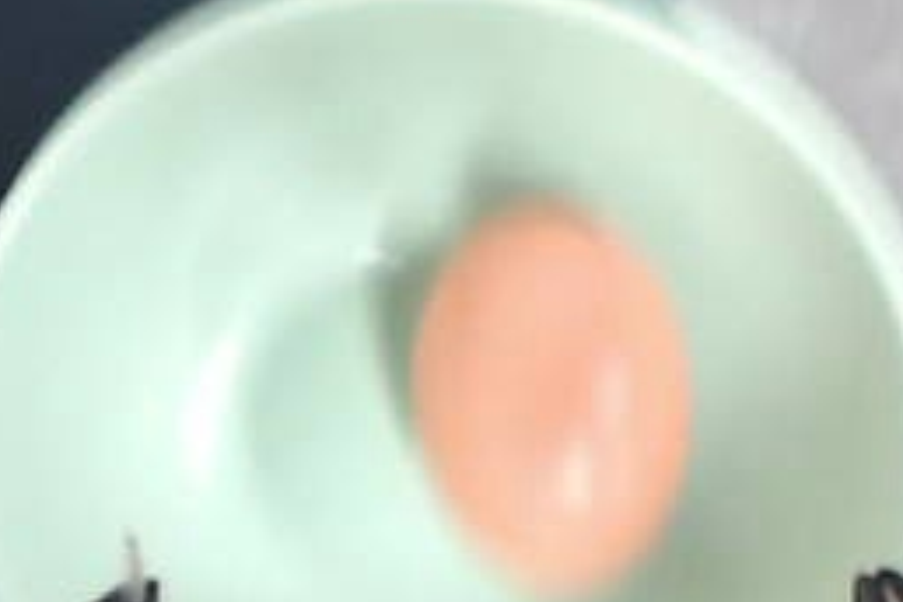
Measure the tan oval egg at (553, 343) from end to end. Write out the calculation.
True size ≈ 6.2 cm
Endpoints: (553, 204), (553, 593)
Size in pixels = 593 − 204 = 389 px
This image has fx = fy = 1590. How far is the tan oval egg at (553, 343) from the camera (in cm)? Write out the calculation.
Depth = focal length × true size / size in pixels = 1590 × 6.2 / 389 = 25.3 cm
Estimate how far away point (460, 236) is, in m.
0.267
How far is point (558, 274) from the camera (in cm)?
25.7
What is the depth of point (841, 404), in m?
0.237
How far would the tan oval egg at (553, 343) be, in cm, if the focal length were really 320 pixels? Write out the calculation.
Depth = focal length × true size / size in pixels = 320 × 6.2 / 389 = 5.1 cm
